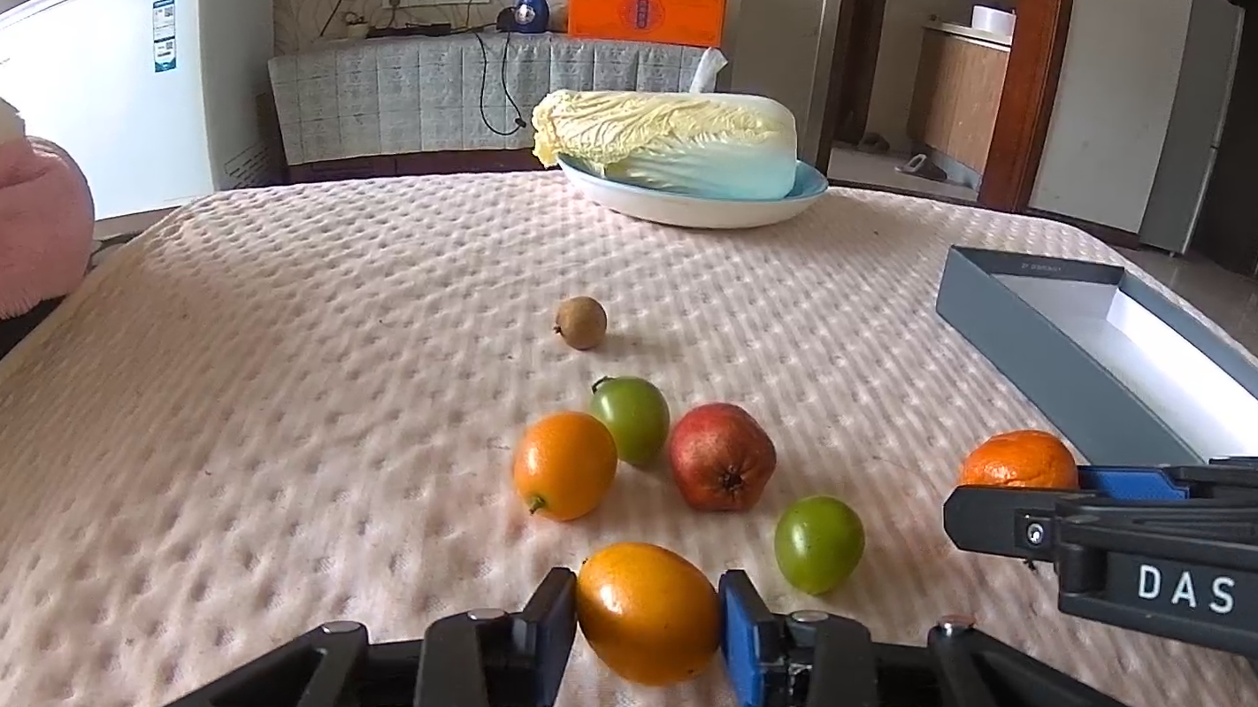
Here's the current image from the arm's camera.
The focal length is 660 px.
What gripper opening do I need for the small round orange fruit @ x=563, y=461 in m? Approximately 0.031 m
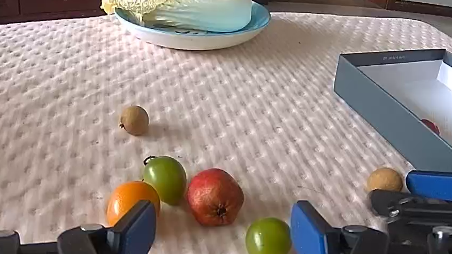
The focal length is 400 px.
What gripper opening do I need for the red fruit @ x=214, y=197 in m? Approximately 0.034 m
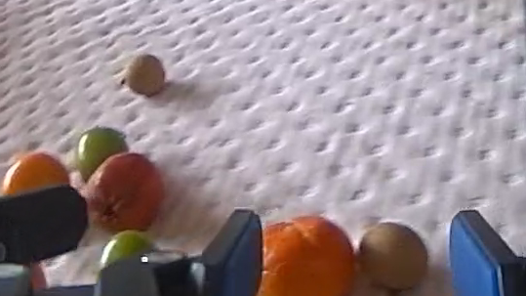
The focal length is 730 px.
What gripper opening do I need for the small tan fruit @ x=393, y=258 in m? Approximately 0.024 m
